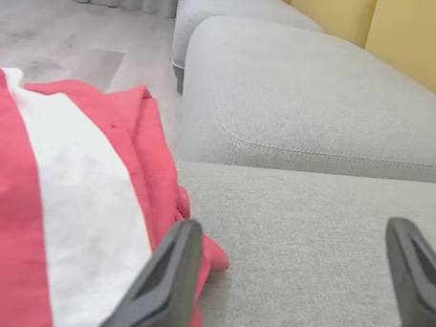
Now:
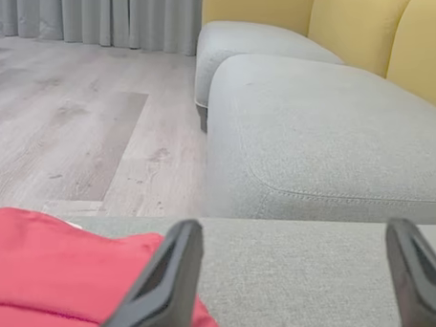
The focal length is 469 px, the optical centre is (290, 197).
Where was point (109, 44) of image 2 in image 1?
[86, 0]
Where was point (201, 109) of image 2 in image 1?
[177, 70]
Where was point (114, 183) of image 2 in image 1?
hidden
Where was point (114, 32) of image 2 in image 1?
out of view
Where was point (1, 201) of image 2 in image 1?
out of view
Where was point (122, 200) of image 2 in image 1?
hidden
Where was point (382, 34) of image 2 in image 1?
[363, 4]
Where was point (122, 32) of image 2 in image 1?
out of view
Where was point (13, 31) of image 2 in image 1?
out of view
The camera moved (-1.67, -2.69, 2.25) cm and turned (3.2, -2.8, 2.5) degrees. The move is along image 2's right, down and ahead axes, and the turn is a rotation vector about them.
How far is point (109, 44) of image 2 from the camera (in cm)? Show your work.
In image 1: (86, 0)
Lens distortion: small
Corrected for the turn = (86, 0) rotated by (-3.2, 2.8, -2.5) degrees = (109, 42)
Parallax in y = 42 - 44 = -2 px, too small to triangulate
Depth by eye ≈ 331.4 cm
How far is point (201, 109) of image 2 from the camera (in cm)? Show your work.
In image 1: (177, 70)
Lens distortion: small
Corrected for the turn = (177, 70) rotated by (-3.2, 2.8, -2.5) degrees = (198, 103)
Parallax in y = 103 - 109 = -6 px, too small to triangulate
Depth by eye ≈ 181.6 cm
